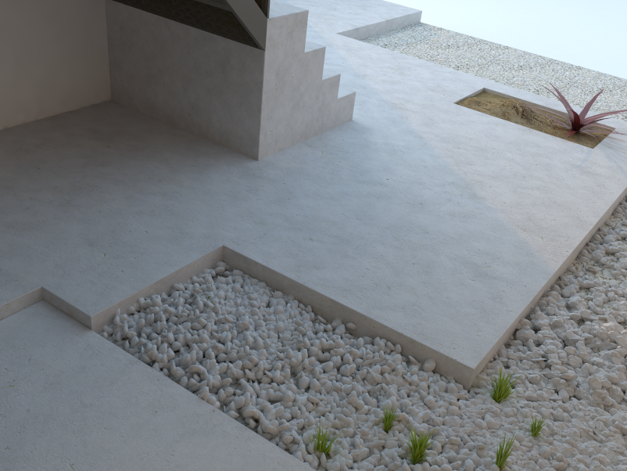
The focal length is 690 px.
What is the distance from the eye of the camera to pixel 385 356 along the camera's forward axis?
253 centimetres

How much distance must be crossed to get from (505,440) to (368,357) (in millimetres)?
567

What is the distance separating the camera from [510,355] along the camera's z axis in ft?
8.65

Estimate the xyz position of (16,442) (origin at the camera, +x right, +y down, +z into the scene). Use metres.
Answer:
(-0.88, 0.61, 2.02)

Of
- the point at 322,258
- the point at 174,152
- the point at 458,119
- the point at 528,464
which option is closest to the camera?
the point at 528,464

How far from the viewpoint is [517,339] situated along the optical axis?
2.78 m

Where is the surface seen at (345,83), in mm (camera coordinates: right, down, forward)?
(229, -1085, 5071)

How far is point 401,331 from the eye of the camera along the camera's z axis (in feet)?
8.49

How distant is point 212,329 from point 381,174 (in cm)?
159

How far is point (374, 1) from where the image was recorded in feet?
24.8

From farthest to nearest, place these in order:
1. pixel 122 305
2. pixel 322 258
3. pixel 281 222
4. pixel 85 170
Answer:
pixel 85 170
pixel 281 222
pixel 322 258
pixel 122 305

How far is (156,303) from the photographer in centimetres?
263

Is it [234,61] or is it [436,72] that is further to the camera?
[436,72]

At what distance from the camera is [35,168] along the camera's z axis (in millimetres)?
3410

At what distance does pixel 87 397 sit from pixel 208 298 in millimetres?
706

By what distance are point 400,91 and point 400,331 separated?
2841 mm

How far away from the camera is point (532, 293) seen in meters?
2.92

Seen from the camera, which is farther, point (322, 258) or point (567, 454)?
point (322, 258)

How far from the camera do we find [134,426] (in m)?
2.12

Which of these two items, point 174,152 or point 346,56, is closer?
point 174,152

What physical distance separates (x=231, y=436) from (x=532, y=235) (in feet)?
6.34

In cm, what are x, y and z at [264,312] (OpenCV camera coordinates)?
(-19, 31, 273)

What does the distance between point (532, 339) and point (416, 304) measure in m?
0.48
